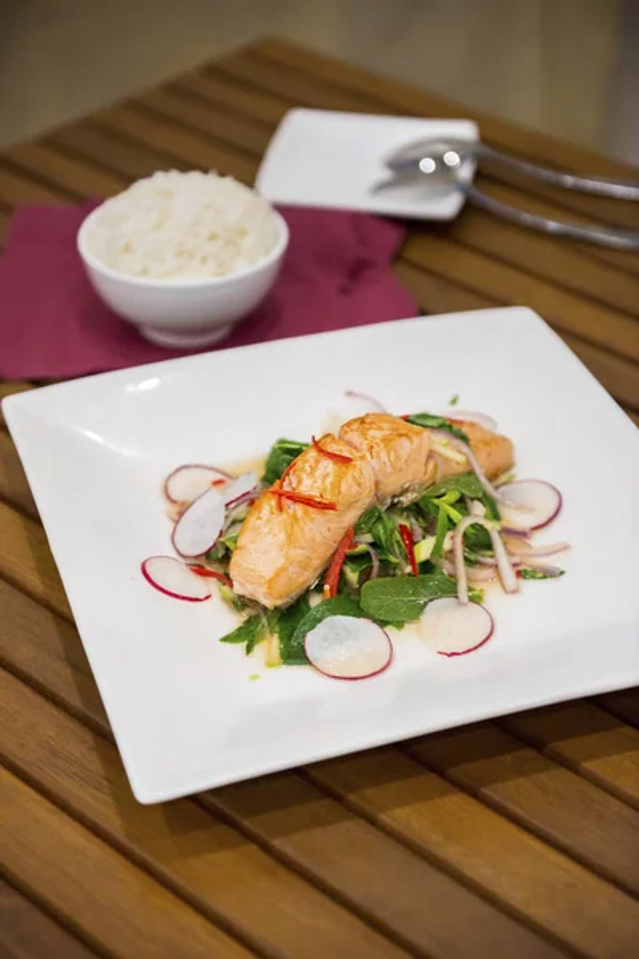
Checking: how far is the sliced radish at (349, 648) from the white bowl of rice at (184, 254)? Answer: approx 29.8 cm
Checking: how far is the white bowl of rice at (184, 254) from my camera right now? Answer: Looks like 102.5 cm.
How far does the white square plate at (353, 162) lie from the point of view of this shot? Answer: 122.7 cm.
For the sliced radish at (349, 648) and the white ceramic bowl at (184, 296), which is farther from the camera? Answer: It's the white ceramic bowl.
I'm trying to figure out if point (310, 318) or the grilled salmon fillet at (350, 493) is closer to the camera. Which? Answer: Should be the grilled salmon fillet at (350, 493).
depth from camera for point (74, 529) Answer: That's 86.8 cm.
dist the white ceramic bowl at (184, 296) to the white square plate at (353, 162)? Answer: 26.7 cm or so.
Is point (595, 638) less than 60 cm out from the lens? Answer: nope
